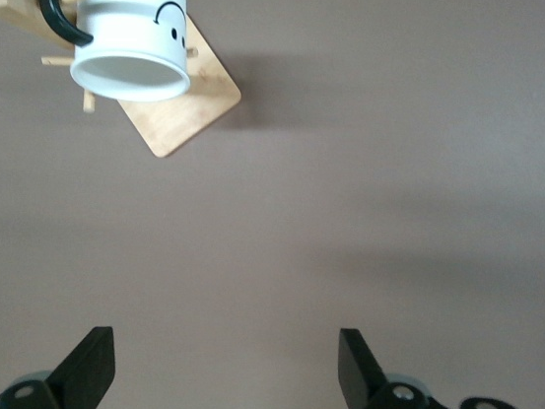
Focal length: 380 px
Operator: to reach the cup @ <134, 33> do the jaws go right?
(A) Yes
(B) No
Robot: B
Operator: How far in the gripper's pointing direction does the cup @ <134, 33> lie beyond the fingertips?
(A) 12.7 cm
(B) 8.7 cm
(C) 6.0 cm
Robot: A
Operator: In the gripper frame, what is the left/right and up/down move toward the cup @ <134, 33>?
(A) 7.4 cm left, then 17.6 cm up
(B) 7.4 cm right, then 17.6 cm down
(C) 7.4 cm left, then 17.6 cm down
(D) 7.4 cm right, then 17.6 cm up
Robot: A
